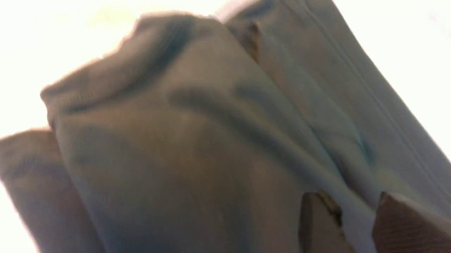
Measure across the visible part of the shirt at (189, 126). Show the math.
Actual size ≈ 25.2 cm
Endpoints: (50, 126), (421, 126)
Size in pixels = 421 - 50 = 371 px
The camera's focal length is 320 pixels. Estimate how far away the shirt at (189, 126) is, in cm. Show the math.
Depth = focal length * actual size / size in pixels = 320 * 25.2 / 371 = 21.7 cm
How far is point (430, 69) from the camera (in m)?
0.223
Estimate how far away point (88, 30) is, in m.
0.234
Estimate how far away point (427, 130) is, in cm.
21.5
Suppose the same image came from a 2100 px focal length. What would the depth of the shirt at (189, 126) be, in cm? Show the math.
Depth = focal length * actual size / size in pixels = 2100 * 25.2 / 371 = 142.6 cm
